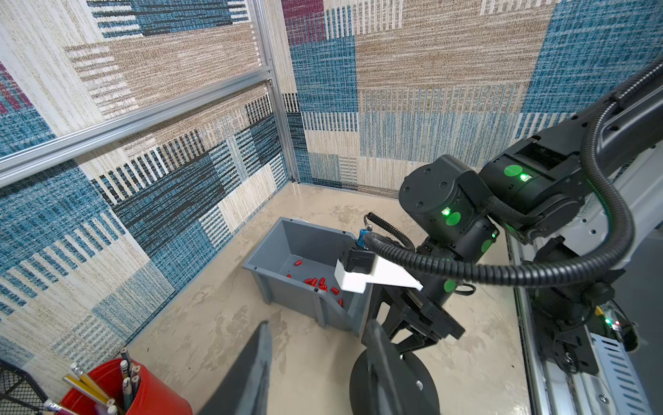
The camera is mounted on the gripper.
(1) Quick one: depth of the grey bin in inches? Not visible? Then just say 'null'.
Solution: 18.9
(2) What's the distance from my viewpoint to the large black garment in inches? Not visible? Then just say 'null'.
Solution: null
